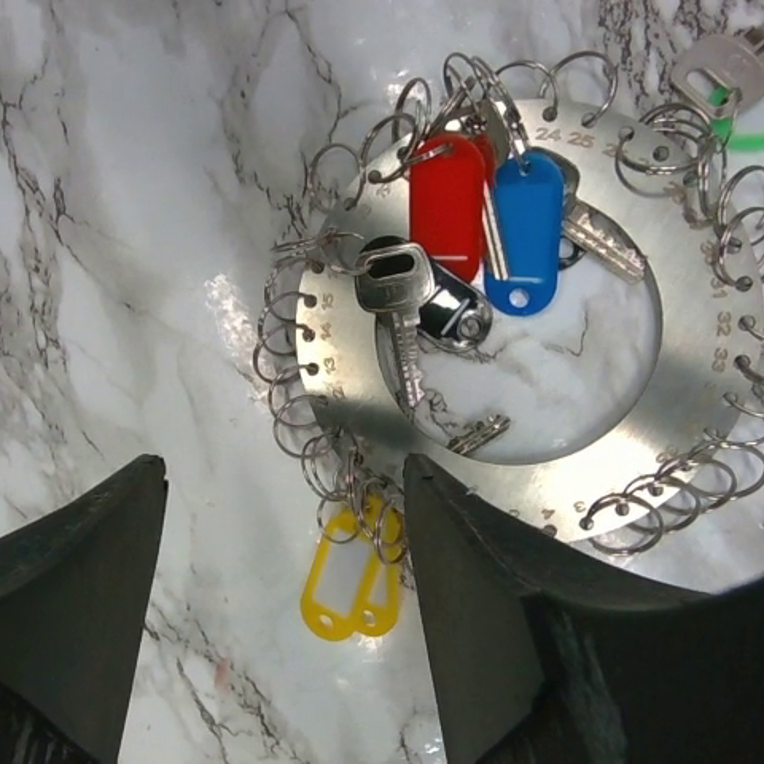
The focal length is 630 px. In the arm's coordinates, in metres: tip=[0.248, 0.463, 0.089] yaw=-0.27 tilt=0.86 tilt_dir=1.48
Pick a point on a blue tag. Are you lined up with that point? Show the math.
Blue tag: at (527, 199)
Where the gripper would land if lowered vertically: (329, 437)
Offset right in the image ≈ 0.064 m
Offset up in the image ≈ 0.074 m
Image right, in the arm's axes = (cos(yaw), sin(yaw)) = (cos(-0.27), sin(-0.27)) = (0.964, -0.267)
Image up, in the arm's axes = (-sin(yaw), cos(yaw)) = (0.267, 0.964)
Move = offset right · image right + offset up · image up = 0.064 · (0.964, -0.267) + 0.074 · (0.267, 0.964) = (0.081, 0.054) m
Target = tip + move = (0.248, 0.463) + (0.081, 0.054) = (0.329, 0.517) m
Distance to move = √(0.081² + 0.054²) = 0.097 m
Lined up (within 0.02 m)? 0.097 ≥ 0.02, so no
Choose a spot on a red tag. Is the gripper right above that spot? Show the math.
Red tag: at (446, 183)
Where the gripper would land if lowered vertically: (329, 437)
Offset right in the image ≈ 0.040 m
Offset up in the image ≈ 0.078 m
Image right, in the arm's axes = (cos(yaw), sin(yaw)) = (cos(-0.27), sin(-0.27)) = (0.964, -0.267)
Image up, in the arm's axes = (-sin(yaw), cos(yaw)) = (0.267, 0.964)
Move = offset right · image right + offset up · image up = 0.040 · (0.964, -0.267) + 0.078 · (0.267, 0.964) = (0.059, 0.065) m
Target = tip + move = (0.248, 0.463) + (0.059, 0.065) = (0.307, 0.528) m
Distance to move = √(0.059² + 0.065²) = 0.088 m
Lined up (within 0.02 m)? 0.088 ≥ 0.02, so no
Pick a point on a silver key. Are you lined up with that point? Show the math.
Silver key: at (395, 285)
Where the gripper would land if lowered vertically: (329, 437)
Offset right in the image ≈ 0.023 m
Offset up in the image ≈ 0.050 m
Image right, in the arm's axes = (cos(yaw), sin(yaw)) = (cos(-0.27), sin(-0.27)) = (0.964, -0.267)
Image up, in the arm's axes = (-sin(yaw), cos(yaw)) = (0.267, 0.964)
Move = offset right · image right + offset up · image up = 0.023 · (0.964, -0.267) + 0.050 · (0.267, 0.964) = (0.036, 0.042) m
Target = tip + move = (0.248, 0.463) + (0.036, 0.042) = (0.284, 0.505) m
Distance to move = √(0.036² + 0.042²) = 0.055 m
Lined up (within 0.02 m)? 0.055 ≥ 0.02, so no
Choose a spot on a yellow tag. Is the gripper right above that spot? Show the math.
Yellow tag: at (371, 619)
Where the gripper would land if lowered vertically: (329, 437)
Offset right in the image ≈ 0.014 m
Offset up in the image ≈ -0.065 m
Image right, in the arm's axes = (cos(yaw), sin(yaw)) = (cos(-0.27), sin(-0.27)) = (0.964, -0.267)
Image up, in the arm's axes = (-sin(yaw), cos(yaw)) = (0.267, 0.964)
Move = offset right · image right + offset up · image up = 0.014 · (0.964, -0.267) + (-0.065) · (0.267, 0.964) = (-0.004, -0.066) m
Target = tip + move = (0.248, 0.463) + (-0.004, -0.066) = (0.244, 0.397) m
Distance to move = √((-0.004)² + (-0.066)²) = 0.066 m
Lined up (within 0.02 m)? 0.066 ≥ 0.02, so no
